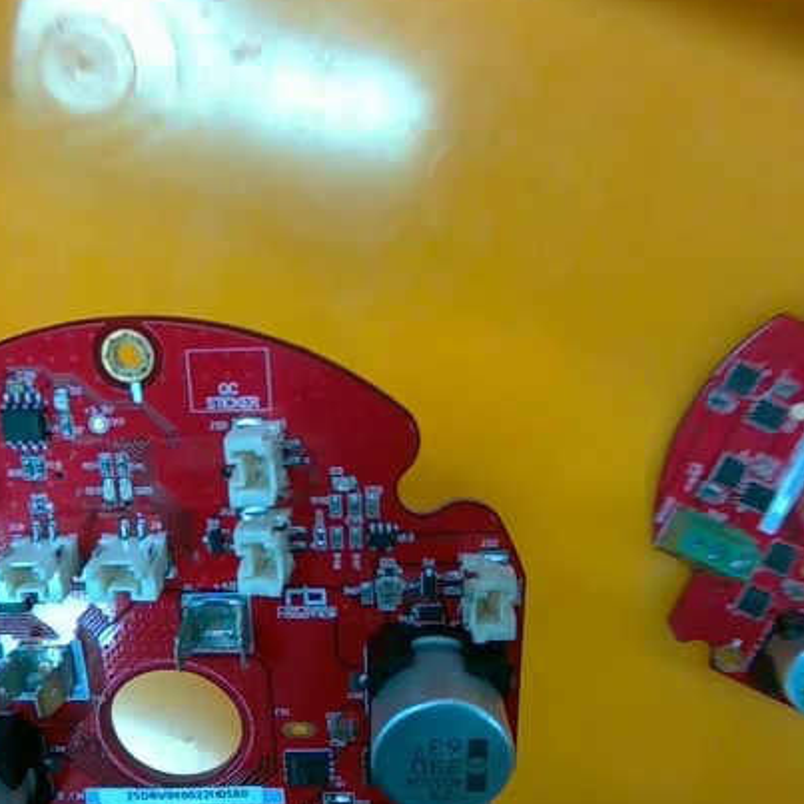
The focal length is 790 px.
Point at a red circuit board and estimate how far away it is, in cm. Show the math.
Pixel: (735, 483)
Endpoints: (745, 342), (745, 683)
Apparent size = 683 - 342 = 341 px
Physical size ≈ 7.2 cm
Depth = focal length × physical size / apparent size = 790 × 7.2 / 341 = 16.7 cm
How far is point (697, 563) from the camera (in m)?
0.16
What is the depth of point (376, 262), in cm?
16.2
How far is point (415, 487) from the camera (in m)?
0.17
